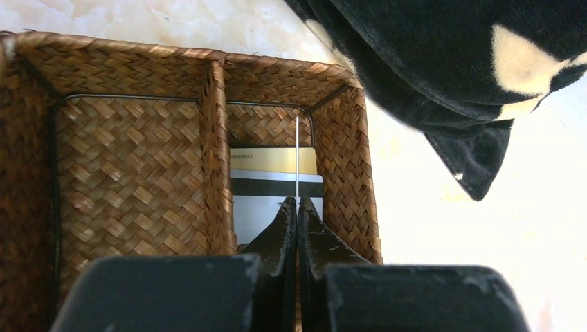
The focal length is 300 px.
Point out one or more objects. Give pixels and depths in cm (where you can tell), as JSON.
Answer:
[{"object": "striped card", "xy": [277, 187], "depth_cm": 23.1}, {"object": "gold card", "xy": [273, 160], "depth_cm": 23.3}, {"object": "held card", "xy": [297, 159]}, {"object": "wicker basket", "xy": [214, 138], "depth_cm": 16.7}]

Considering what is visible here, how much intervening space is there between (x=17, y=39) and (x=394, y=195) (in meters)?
0.295

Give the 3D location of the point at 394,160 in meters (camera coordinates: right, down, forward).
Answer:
(0.101, -0.006, 0.312)

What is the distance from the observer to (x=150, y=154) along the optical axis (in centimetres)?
21.0

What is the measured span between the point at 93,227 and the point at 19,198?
0.051 meters

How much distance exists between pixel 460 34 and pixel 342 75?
0.274 ft

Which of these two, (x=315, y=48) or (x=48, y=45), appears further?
(x=315, y=48)

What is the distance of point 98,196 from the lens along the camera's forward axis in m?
0.193

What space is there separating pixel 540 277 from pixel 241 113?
1.466 ft

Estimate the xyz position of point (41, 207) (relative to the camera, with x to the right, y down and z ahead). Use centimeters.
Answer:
(-14.5, 2.4, 16.6)

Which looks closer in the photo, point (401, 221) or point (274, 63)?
point (274, 63)

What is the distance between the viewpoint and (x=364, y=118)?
0.200 meters

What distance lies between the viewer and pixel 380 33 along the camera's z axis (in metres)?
0.224

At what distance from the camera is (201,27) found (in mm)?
242

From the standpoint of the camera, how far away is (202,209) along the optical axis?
219mm

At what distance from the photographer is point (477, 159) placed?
13.98 inches

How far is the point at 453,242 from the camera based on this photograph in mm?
334

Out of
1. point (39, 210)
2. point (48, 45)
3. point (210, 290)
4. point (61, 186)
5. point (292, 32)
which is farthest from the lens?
point (292, 32)
